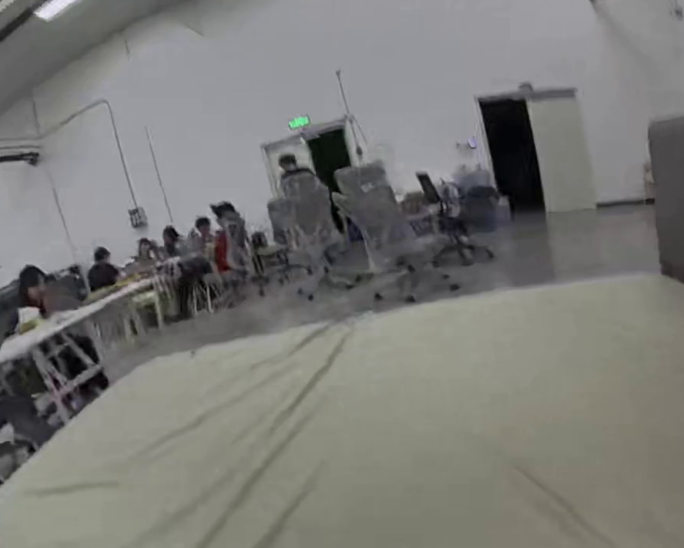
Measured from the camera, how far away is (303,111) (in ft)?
22.054

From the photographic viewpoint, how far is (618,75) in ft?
17.497

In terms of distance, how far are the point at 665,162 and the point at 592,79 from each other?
5575 mm

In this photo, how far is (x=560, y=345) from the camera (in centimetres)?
86.4

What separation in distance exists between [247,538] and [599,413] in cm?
57.3

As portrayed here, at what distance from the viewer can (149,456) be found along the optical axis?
794 millimetres

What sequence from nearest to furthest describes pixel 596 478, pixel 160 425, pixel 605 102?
1. pixel 596 478
2. pixel 160 425
3. pixel 605 102

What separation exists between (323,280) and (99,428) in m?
3.893

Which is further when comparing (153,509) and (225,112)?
(225,112)

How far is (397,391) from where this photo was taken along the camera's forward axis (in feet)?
2.717

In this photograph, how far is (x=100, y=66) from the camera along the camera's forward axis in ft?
22.022

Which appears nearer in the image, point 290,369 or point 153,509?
point 153,509

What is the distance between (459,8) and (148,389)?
263.75 inches

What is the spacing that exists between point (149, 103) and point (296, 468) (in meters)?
7.800

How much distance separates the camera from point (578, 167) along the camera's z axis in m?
5.899

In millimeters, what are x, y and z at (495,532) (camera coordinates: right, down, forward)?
(183, 292, 425)

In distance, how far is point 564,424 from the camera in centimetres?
59.6

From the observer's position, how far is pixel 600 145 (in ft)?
18.705

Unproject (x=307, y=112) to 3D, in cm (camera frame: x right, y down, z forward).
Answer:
(-52.9, -256.3, 670.2)

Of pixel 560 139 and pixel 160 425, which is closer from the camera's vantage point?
pixel 160 425

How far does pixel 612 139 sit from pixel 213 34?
6371mm

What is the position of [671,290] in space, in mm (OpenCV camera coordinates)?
(961, -12, 1064)

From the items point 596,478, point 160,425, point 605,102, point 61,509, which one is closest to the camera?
point 596,478
